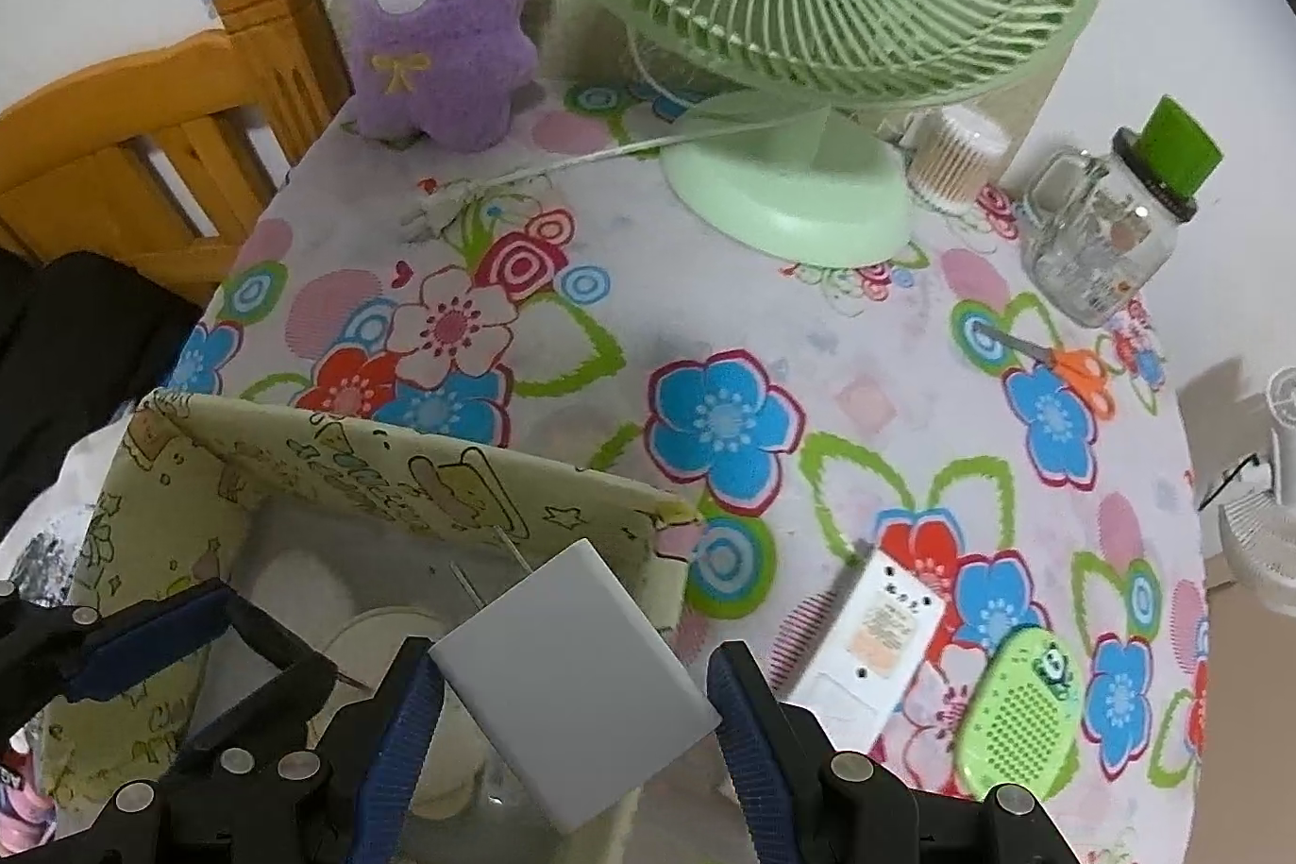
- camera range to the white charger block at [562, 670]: 4.2 in.
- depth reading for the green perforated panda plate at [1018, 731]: 8.0 in.
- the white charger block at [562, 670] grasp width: 1.5 in.
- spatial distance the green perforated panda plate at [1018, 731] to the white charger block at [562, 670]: 9.8 in.
